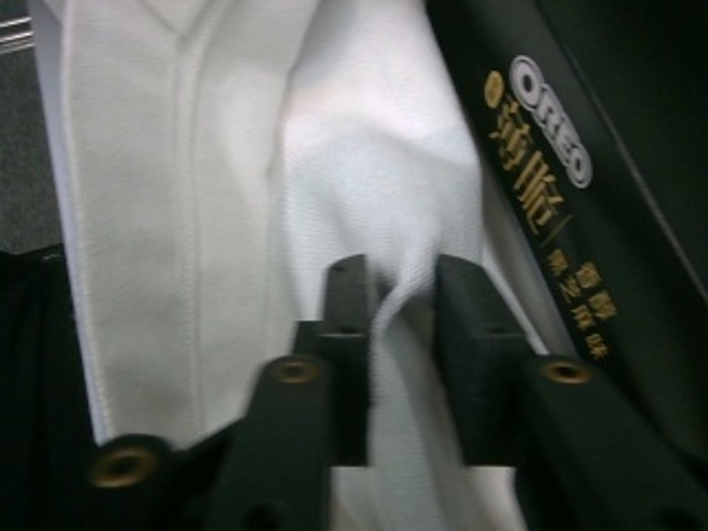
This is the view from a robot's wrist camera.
The 3D distance between the surface at (60, 32) and the surface at (217, 233) comes to 119 mm.
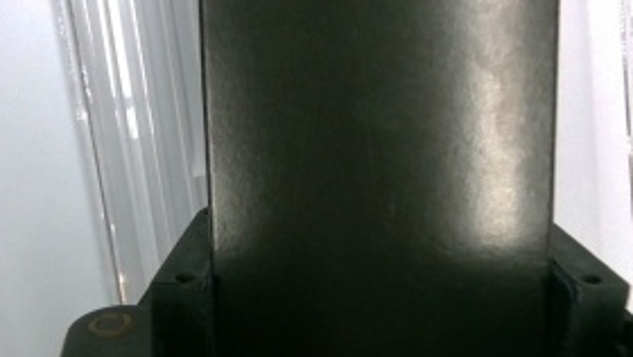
The 3D distance between the surface at (145, 258) and the surface at (412, 344) comes to 137 mm.
